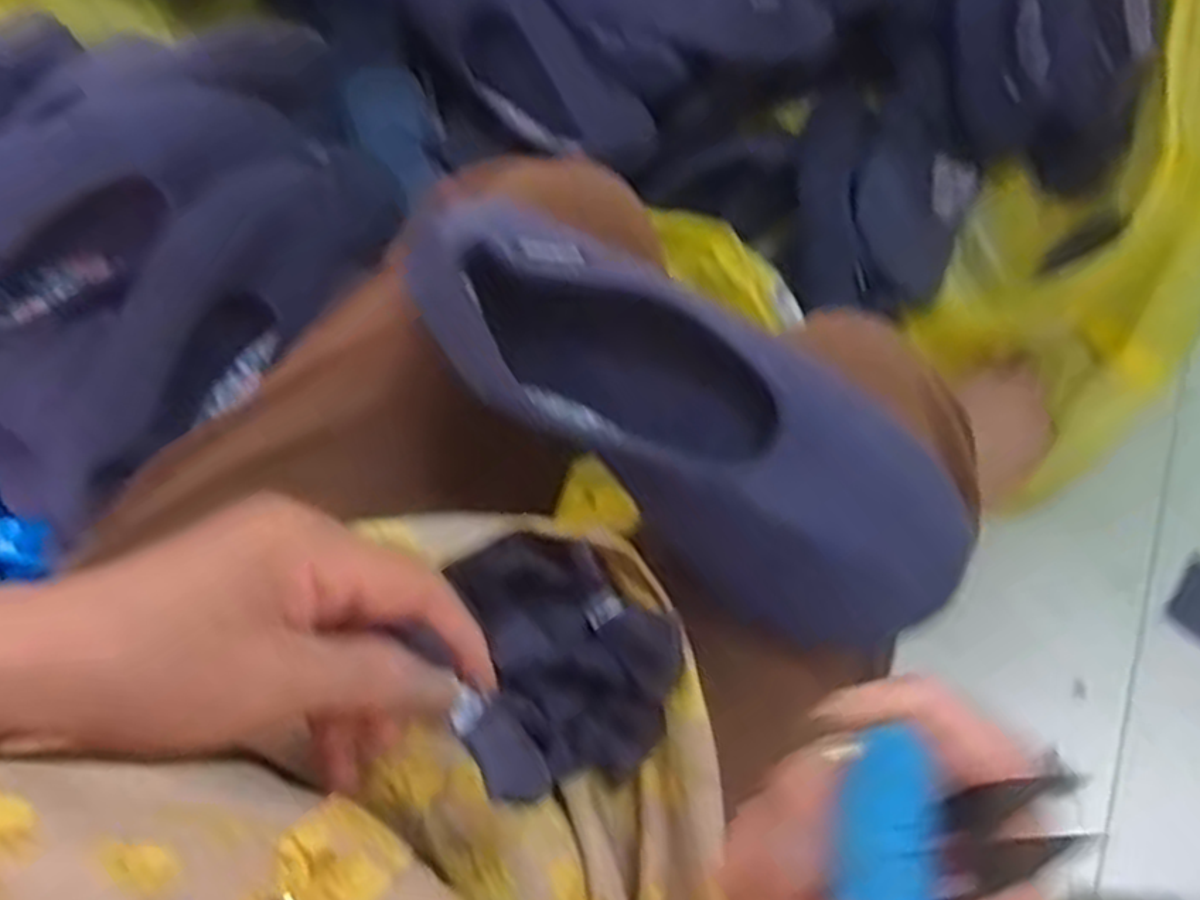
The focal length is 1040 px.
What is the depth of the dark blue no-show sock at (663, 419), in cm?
41.8
